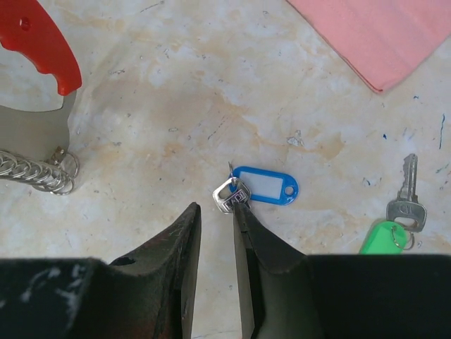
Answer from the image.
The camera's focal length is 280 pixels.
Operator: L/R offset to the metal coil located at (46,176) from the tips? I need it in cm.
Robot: 11.1 to the left
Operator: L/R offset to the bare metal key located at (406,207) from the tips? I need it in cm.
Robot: 12.7 to the right
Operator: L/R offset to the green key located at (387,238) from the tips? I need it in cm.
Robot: 11.2 to the right
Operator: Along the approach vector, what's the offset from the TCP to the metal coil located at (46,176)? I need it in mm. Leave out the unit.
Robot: 30
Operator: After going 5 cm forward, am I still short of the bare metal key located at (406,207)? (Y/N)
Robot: N
